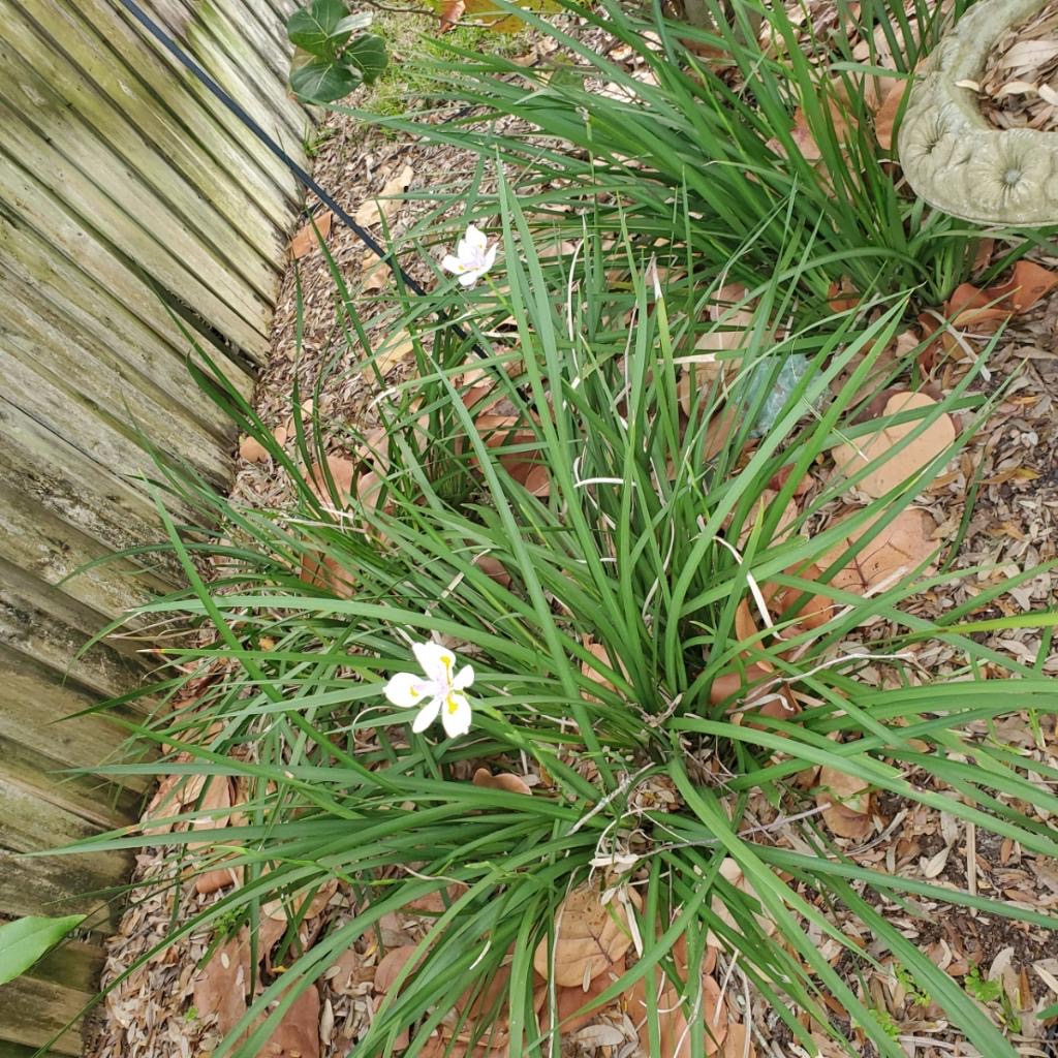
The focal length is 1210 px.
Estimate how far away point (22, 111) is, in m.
1.623
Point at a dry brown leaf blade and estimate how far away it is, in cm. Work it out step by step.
Position in the image: (585, 937)
Endpoints: (548, 978), (629, 889)
Size in pixels = √((629 - 548)² + (978 - 889)²) = 120 px
Physical size ≈ 12.6 cm
Distance = focal length · physical size / size in pixels = 1210 · 12.6 / 120 = 127.0 cm
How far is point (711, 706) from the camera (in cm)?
127.7
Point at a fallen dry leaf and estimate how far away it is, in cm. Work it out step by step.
Position in the image: (890, 440)
Endpoints: (847, 474), (944, 413)
Size in pixels = √((944 - 847)² + (474 - 413)²) = 115 px
Physical size ≈ 12.7 cm
Distance = focal length · physical size / size in pixels = 1210 · 12.7 / 115 = 133.6 cm
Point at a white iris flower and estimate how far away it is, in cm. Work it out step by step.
Position in the image: (434, 690)
Endpoints: (411, 645), (459, 735)
Size in pixels = √((459 - 411)² + (735 - 645)²) = 102 px
Physical size ≈ 8.3 cm
Distance = focal length · physical size / size in pixels = 1210 · 8.3 / 102 = 98.5 cm
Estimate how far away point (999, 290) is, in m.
1.372
